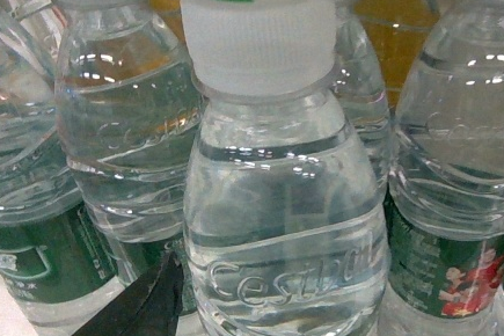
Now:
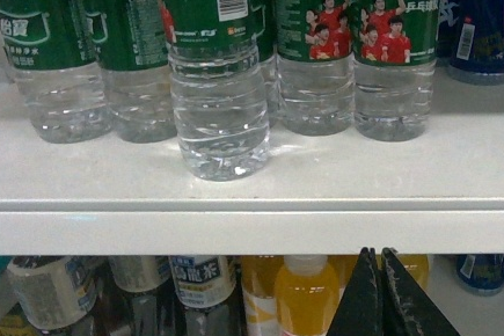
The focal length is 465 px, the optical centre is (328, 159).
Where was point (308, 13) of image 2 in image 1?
[451, 269]
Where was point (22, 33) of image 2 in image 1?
[10, 267]
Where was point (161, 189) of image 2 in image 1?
out of view
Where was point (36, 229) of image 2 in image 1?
out of view
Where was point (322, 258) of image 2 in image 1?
out of view
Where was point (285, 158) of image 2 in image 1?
out of view
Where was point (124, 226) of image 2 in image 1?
out of view
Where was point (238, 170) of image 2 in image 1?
out of view
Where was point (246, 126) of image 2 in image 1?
out of view
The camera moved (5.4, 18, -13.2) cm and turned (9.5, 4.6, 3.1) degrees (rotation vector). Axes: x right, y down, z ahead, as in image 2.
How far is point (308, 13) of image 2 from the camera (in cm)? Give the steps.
Match in image 1: (451, 269)
Lens distortion: small
With the camera's turn undone = (451, 269) rotated by (-9.5, -4.6, -3.1) degrees = (425, 345)
Disparity in y = 345 - 13 = 332 px
Pixels from centre = 345 - 159 = 186 px
Depth = (focal length * move down - pixels from centre * move ahead) / disparity = (465 * 18 - 186 * (-13.2)) / 332 = (8370 - (-2455.2)) / 332 = 10825.2 / 332 = 32.6 cm
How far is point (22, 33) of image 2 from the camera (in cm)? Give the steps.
Match in image 1: (10, 267)
Lens distortion: small
With the camera's turn undone = (10, 267) rotated by (-9.5, -4.6, -3.1) degrees = (-61, 383)
Disparity in y = 383 - 33 = 350 px
Pixels from centre = 383 - 159 = 224 px
Depth = (focal length * move down - pixels from centre * move ahead) / disparity = (465 * 18 - 224 * (-13.2)) / 350 = (8370 - (-2956.8)) / 350 = 11326.8 / 350 = 32.4 cm
